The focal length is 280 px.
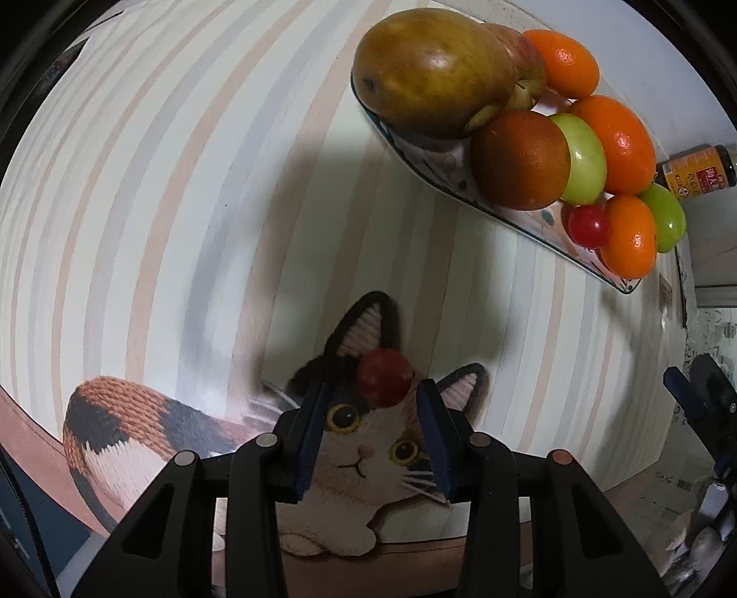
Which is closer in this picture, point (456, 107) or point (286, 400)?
point (456, 107)

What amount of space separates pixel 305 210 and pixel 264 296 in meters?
0.044

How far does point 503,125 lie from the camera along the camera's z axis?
89 millimetres

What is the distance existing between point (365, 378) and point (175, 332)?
0.094 metres

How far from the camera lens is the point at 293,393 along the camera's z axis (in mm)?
122

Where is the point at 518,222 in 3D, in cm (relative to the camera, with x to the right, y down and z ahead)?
(7.6, -4.6, 12.4)

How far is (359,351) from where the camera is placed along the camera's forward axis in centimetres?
12.9

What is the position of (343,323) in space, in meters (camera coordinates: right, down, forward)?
(-0.012, 0.005, 0.128)

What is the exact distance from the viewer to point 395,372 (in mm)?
127

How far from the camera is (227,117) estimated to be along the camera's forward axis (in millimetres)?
113

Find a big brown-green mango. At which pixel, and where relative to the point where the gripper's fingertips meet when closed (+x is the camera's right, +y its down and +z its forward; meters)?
(430, 74), offset (0.020, -0.112, -0.065)

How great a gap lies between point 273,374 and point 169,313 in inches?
2.36

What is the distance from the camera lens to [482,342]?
0.469 feet

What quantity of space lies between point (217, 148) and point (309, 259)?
8.2cm

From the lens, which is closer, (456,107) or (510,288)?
(456,107)

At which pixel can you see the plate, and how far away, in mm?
[443,180], 116 mm

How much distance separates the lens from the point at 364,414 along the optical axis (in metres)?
0.129

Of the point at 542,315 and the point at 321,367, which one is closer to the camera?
the point at 321,367

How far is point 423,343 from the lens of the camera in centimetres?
13.6

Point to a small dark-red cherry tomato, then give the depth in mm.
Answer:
[384,377], 126 mm
